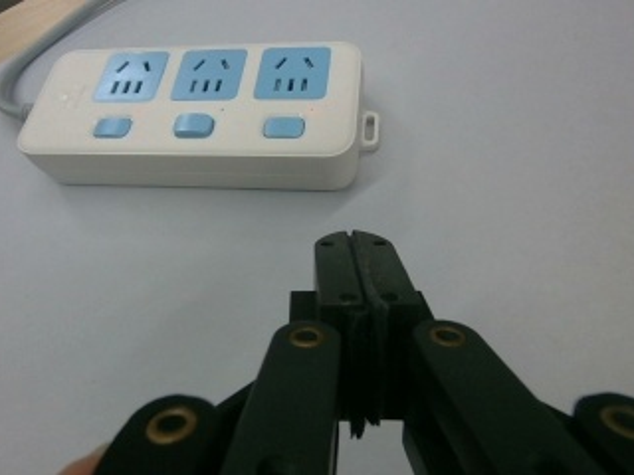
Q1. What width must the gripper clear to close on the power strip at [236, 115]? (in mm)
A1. 71 mm

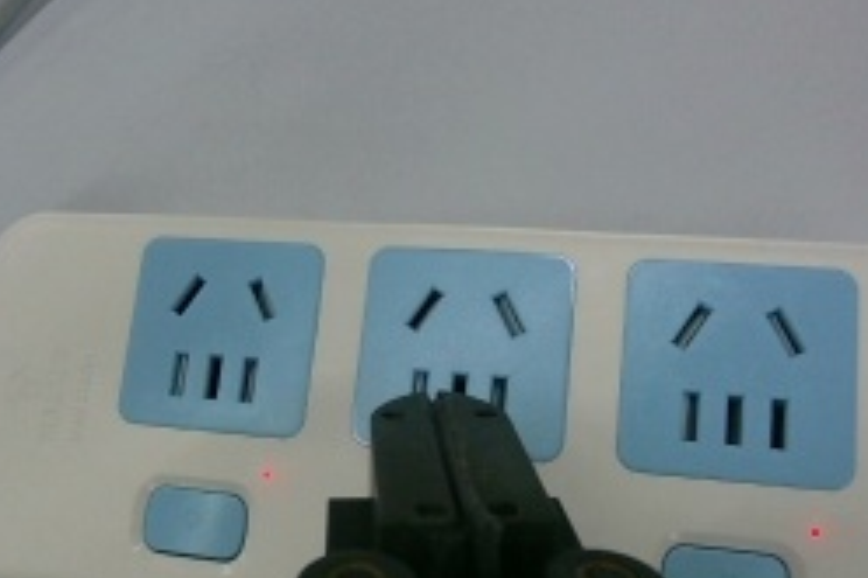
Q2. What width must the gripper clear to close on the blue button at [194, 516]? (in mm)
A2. 10 mm

